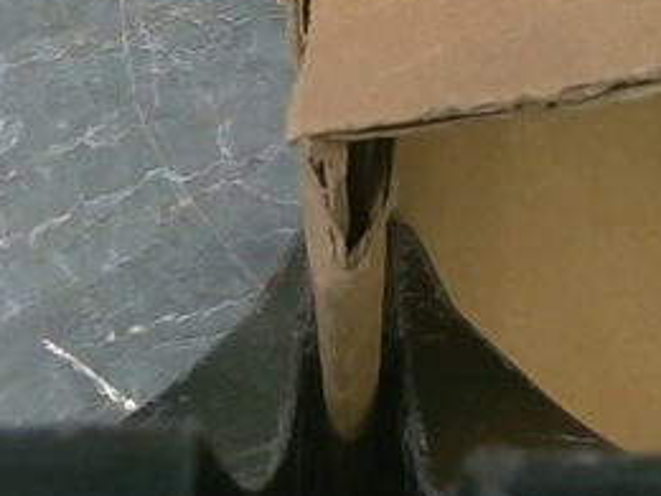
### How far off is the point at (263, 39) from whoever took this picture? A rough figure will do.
about 12 in

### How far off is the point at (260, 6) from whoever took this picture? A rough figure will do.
about 12 in

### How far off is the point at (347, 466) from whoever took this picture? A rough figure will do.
about 4 in

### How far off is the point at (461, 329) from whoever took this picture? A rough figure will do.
about 4 in

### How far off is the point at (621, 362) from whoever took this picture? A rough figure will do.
about 7 in

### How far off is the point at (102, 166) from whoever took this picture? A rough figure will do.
about 12 in

